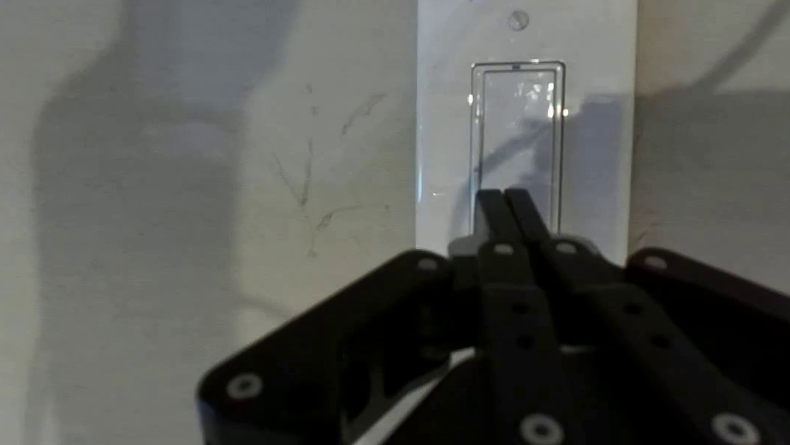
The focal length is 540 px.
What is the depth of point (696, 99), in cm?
18.5
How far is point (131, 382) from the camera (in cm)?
28.5
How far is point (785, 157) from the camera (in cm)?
17.9
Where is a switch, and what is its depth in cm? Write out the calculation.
Pixel: (526, 36)
Edge pixels: (415, 115), (633, 119)
Apparent size = √((633 − 415)² + (119 − 115)²) = 218 px
Physical size ≈ 7.9 cm
Distance from the camera = focal length × physical size ÷ apparent size = 540 × 7.9 ÷ 218 = 19.6 cm
